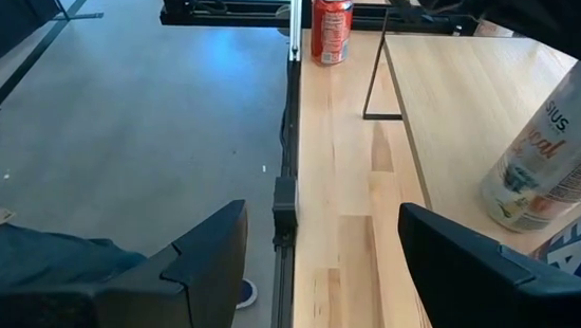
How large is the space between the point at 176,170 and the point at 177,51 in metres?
0.929

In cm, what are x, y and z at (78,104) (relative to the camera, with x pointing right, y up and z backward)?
(-111.5, 31.5, -181.4)

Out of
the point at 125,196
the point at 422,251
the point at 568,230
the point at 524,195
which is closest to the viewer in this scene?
the point at 422,251

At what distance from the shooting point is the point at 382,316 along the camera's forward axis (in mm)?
360

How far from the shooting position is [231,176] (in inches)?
59.86

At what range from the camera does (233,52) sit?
6.842 ft

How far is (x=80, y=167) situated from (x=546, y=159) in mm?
1740

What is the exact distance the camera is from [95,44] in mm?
2150

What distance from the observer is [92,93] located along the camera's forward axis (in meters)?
1.867

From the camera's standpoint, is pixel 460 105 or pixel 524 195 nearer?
pixel 524 195

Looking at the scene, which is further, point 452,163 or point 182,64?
point 182,64

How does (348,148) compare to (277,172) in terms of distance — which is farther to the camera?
(277,172)

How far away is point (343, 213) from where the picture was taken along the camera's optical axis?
0.434m

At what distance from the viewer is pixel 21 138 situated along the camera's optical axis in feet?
5.471

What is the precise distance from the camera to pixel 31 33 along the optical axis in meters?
2.217

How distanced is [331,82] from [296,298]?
365mm

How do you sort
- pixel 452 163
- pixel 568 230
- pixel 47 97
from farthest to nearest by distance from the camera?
pixel 47 97 → pixel 452 163 → pixel 568 230

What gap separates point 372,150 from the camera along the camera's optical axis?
495 mm

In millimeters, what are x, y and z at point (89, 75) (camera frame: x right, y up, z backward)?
(-1146, 504, -1958)

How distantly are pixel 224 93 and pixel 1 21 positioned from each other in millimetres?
1424

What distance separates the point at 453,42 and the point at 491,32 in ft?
0.751

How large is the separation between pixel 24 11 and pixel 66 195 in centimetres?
147.5

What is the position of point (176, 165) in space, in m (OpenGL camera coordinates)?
(-0.510, -0.006, -1.556)
